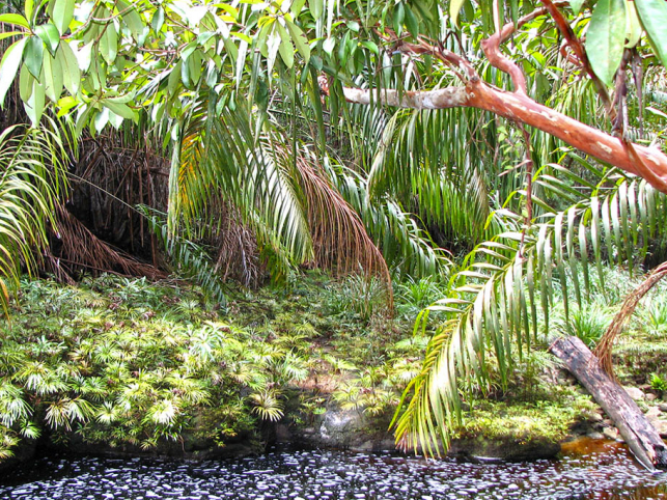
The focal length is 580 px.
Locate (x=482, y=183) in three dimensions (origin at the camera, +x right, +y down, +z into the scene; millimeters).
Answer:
(1028, -460, 4049)

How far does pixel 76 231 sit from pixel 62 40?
4674 mm

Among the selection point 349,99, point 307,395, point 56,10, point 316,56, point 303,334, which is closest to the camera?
point 56,10

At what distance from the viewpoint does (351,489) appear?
3288mm

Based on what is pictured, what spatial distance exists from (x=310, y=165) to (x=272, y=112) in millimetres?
643

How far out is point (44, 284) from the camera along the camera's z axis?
16.2 feet

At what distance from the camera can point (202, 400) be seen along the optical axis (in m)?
3.76

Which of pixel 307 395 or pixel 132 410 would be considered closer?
pixel 132 410

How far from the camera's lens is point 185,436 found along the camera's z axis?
12.0ft

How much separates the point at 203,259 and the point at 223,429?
2.36 metres

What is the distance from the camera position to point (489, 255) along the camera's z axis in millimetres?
2723

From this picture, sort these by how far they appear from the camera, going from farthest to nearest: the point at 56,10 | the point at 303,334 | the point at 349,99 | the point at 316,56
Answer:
the point at 303,334
the point at 349,99
the point at 316,56
the point at 56,10

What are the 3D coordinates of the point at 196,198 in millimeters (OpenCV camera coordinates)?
(-843, -315, 3520)

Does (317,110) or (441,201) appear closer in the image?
(317,110)

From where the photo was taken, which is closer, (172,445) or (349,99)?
(349,99)

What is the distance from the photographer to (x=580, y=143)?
1738 mm

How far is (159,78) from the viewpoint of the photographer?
204 centimetres

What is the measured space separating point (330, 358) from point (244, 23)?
336cm

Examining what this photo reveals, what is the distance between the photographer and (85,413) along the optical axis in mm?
3520

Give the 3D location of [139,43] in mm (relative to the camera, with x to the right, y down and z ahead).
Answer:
(-628, -668, 1858)

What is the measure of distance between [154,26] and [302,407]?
10.3 feet

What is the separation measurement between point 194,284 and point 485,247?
13.4 ft

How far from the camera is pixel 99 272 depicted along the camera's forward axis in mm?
5693
